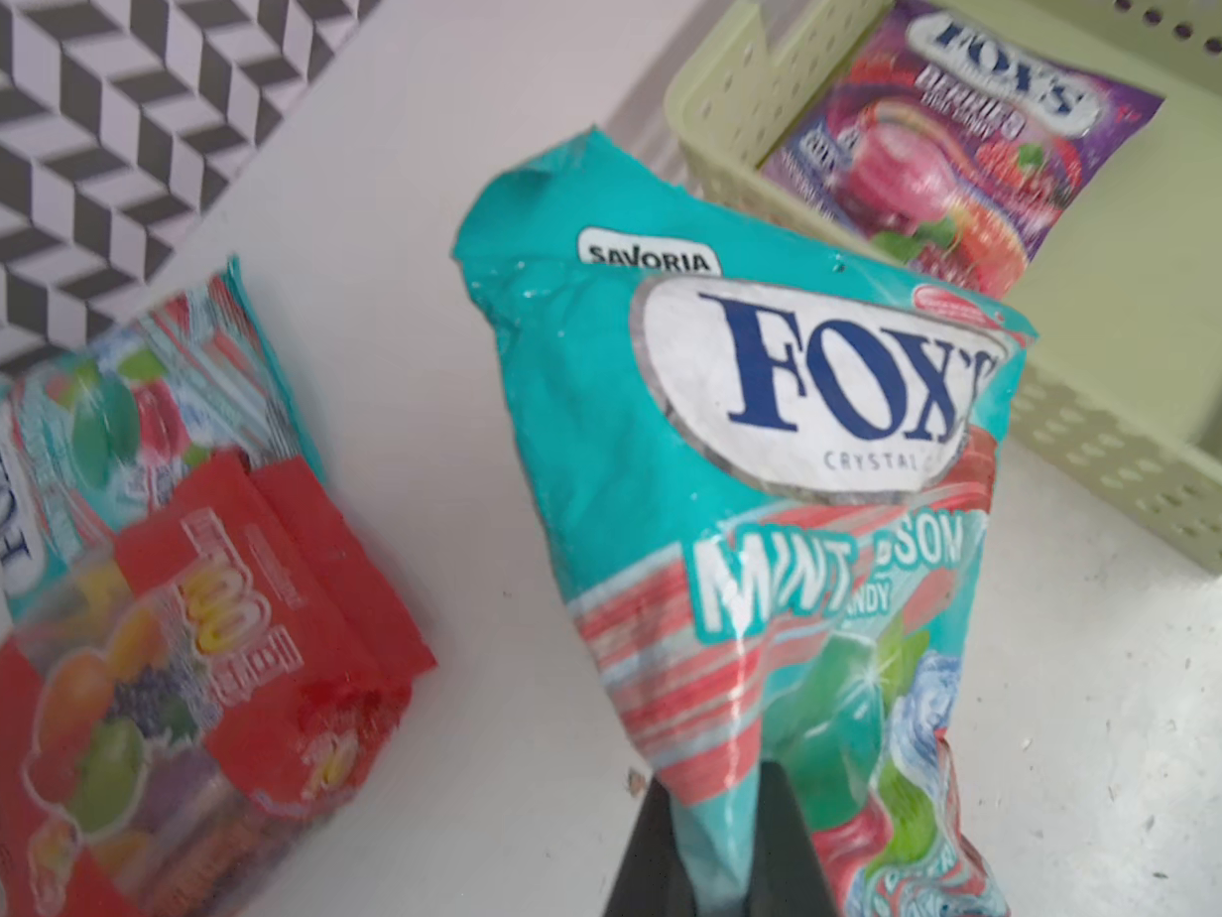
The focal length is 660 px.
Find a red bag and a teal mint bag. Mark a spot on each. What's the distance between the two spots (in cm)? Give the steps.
Red bag: at (189, 698), depth ~ 25.6 cm
Teal mint bag: at (759, 396), depth ~ 10.4 cm
Difference in the image plane ~ 22.9 cm
Depth difference = 25.6 - 10.4 = 15.2 cm
Total distance = sqrt(difference in the image plane**2 + depth difference**2) = sqrt(22.9**2 + 15.2**2) = 27.5 cm
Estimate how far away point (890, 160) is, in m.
0.308
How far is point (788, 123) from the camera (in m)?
0.351
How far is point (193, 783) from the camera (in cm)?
25.1
